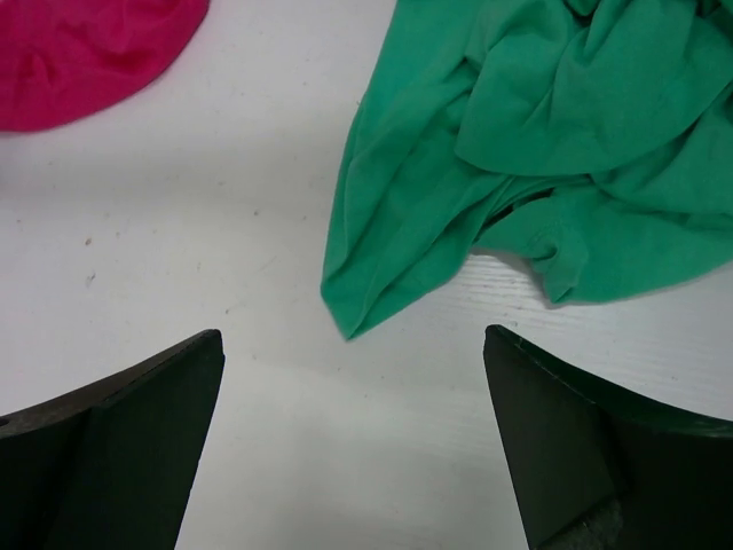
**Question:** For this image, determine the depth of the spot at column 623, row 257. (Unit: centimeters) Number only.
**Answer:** 21.8

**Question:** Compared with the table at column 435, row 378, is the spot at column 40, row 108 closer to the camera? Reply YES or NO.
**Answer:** NO

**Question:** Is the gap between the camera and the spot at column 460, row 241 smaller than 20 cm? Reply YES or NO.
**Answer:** NO

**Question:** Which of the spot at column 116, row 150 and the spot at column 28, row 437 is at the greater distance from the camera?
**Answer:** spot at column 116, row 150

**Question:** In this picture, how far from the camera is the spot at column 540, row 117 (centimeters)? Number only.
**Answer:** 22.2

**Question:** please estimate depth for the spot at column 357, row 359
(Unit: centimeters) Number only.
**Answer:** 24.9

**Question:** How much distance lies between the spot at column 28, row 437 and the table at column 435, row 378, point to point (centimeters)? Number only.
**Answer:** 19.3

